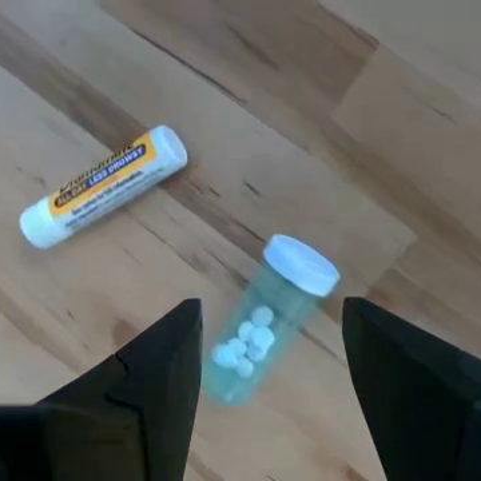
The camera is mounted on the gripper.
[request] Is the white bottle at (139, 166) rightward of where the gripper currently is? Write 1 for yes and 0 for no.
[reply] 0
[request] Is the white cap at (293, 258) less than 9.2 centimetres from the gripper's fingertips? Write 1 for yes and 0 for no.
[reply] 1
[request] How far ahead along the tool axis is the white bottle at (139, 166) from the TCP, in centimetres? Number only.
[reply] 6
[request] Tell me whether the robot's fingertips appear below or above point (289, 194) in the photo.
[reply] below
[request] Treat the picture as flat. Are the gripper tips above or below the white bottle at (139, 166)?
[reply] below
